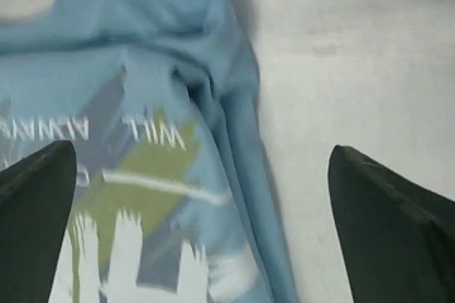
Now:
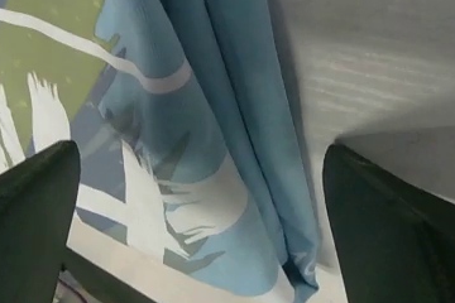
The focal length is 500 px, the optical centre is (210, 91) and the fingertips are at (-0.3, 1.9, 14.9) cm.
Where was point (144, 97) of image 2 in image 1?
[207, 210]
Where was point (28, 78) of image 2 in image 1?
[118, 216]
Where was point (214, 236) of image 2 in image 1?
[240, 298]
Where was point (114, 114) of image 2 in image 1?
[181, 226]
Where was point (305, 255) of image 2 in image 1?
out of view
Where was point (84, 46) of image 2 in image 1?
[170, 188]
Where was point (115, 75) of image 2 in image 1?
[189, 201]
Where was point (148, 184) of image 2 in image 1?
[198, 270]
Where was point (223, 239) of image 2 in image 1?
[245, 300]
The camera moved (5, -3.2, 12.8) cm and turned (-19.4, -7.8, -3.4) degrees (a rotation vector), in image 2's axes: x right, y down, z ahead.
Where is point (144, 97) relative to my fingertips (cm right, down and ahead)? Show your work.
Same point in image 1: (207, 210)
Lens distortion: small
Without the rotation = (207, 210) rotated by (19.4, 7.8, 3.4) degrees = (273, 40)
Shift in x = 273 - 144 = 129 px
Pixels from centre = 273 - 210 = 63 px
Depth = (focal length · move right - pixels from centre · move ahead) / shift = (500 · 5 - 63 · 12.8) / 129 = (2500 - 806.4) / 129 = 1693.6 / 129 = 13.1 cm
Right of the camera = (x - centre x) · depth / focal length = (144 - 210) · 13.1 / 500 = -1.7 cm
Down from the camera = (y - centre y) · depth / focal length = (97 - 91) · 13.1 / 500 = 0.2 cm
From the fingertips = (right, down, depth) - fingertips = (-1.7, 0.2, 13.1) - (-0.3, 1.9, 14.9) = (-1.4, -1.7, -1.8) cm
Between the fingers? no
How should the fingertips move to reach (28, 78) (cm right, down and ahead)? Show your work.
Same point in image 1: (118, 216)
Lens distortion: small
Without the rotation = (118, 216) rotated by (19.4, 7.8, 3.4) degrees = (187, 40)
Shift in x = 187 - 28 = 159 px
Pixels from centre = 187 - 210 = -23 px
Depth = (focal length · move right - pixels from centre · move ahead) / shift = (500 · 5 - (-23) · 12.8) / 159 = (2500 - (-294.4)) / 159 = 2794.4 / 159 = 17.6 cm
Right of the camera = (x - centre x) · depth / focal length = (28 - 210) · 17.6 / 500 = -6.4 cm
Down from the camera = (y - centre y) · depth / focal length = (78 - 91) · 17.6 / 500 = -0.5 cm
From the fingertips = (right, down, depth) - fingertips = (-6.4, -0.5, 17.6) - (-0.3, 1.9, 14.9) = (-6.1, -2.4, 2.7) cm
Between the fingers? no
